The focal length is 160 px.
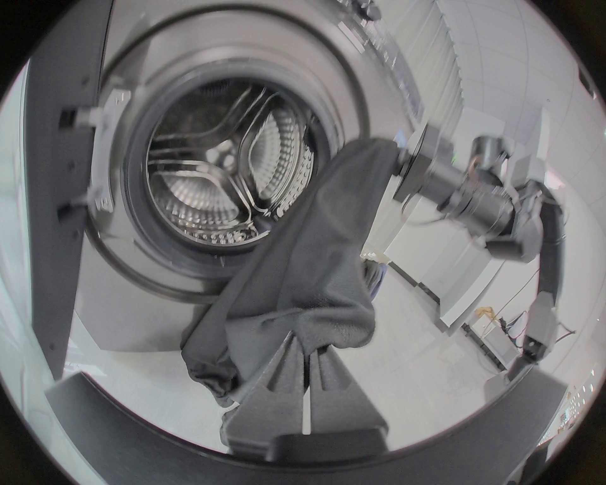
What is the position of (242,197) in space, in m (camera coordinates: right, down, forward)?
(-0.193, -0.142, 0.499)

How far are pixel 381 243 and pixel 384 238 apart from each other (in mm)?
81

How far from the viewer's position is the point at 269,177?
516mm

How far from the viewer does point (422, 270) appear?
1.925m

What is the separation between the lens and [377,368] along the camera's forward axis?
1.901 feet

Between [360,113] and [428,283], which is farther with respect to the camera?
[428,283]

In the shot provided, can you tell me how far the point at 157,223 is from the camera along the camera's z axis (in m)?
0.195

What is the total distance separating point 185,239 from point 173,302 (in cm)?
11.3

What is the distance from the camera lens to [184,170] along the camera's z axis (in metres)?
0.359

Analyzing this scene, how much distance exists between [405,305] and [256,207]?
1.554 m

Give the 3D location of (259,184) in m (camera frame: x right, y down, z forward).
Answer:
(-0.141, -0.188, 0.510)

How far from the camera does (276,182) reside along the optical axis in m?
0.540

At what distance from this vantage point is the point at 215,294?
28.4cm

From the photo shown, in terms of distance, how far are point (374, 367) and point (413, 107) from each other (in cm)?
91.0

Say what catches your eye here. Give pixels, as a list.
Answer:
- dark cloth [303, 271]

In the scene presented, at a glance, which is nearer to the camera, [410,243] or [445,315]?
[445,315]

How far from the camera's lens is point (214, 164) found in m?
0.391
